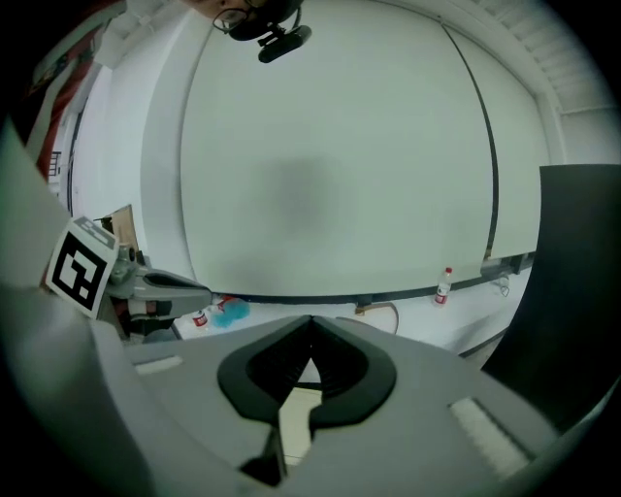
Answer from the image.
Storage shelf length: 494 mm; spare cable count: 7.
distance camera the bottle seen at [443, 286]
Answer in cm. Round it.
That's 59 centimeters.

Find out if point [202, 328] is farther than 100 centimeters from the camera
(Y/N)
N

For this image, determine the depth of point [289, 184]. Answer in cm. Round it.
Estimated at 54 centimeters.

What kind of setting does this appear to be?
An indoor room with white walls

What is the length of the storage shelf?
494 mm

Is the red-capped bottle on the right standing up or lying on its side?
It is standing upright.

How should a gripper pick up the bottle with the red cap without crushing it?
Grip it gently around the middle of its body and keep it upright.

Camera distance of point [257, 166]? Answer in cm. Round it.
The camera is 52 centimeters from point [257, 166].

